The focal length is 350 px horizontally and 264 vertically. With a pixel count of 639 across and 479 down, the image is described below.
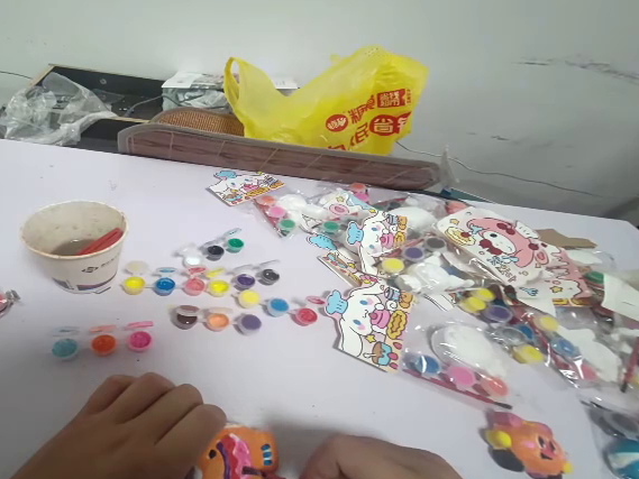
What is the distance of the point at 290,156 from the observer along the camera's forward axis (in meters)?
0.45

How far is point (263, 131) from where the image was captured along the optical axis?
547mm

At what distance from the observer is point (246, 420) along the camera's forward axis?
25.1 centimetres

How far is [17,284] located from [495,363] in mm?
412

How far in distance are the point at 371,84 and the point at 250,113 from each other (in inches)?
7.48

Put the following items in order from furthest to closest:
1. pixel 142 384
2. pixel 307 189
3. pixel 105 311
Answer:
pixel 307 189 > pixel 105 311 > pixel 142 384

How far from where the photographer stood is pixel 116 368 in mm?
234

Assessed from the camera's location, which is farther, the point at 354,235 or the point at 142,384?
the point at 354,235

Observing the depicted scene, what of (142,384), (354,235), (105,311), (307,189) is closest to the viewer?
(142,384)

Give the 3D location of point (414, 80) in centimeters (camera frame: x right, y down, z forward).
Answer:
(13.8, -32.5, 59.3)

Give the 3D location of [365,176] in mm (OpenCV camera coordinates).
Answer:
(58, -116, 522)

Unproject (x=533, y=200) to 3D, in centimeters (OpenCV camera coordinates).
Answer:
(69.2, -19.2, 150.6)

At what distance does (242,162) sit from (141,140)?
142mm

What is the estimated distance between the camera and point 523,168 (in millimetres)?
1364

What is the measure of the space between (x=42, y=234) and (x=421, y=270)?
0.35m

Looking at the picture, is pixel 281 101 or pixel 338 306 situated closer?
pixel 338 306

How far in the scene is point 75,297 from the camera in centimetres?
25.4

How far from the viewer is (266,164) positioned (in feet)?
1.52

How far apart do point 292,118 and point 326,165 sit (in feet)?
0.49

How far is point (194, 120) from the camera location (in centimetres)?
59.1

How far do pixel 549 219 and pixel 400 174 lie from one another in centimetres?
20.9

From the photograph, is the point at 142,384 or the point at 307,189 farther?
the point at 307,189

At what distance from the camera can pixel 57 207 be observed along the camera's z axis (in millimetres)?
223
